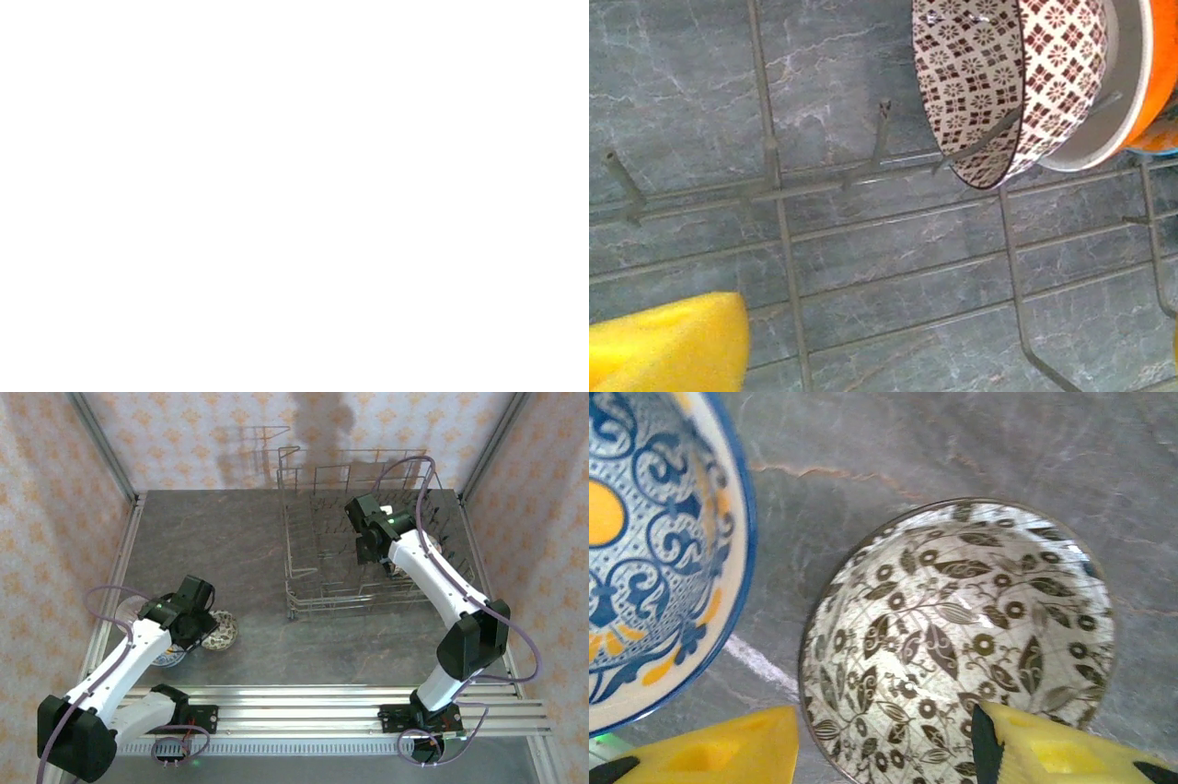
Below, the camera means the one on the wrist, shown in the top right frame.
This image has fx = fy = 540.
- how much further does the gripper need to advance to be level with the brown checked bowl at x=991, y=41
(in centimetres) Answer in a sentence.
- Along the gripper's pointing direction, the brown checked bowl at x=991, y=41 lies ahead of the fingertips by 19.1 centimetres.
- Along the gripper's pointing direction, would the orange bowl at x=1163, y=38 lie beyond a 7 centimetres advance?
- yes
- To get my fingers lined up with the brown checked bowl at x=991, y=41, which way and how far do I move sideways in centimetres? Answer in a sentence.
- To line the gripper up with the brown checked bowl at x=991, y=41, it needs to move 1.4 centimetres to the right.
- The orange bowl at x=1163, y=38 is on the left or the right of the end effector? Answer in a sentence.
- Aligning the TCP with the orange bowl at x=1163, y=38 requires a shift to the right.
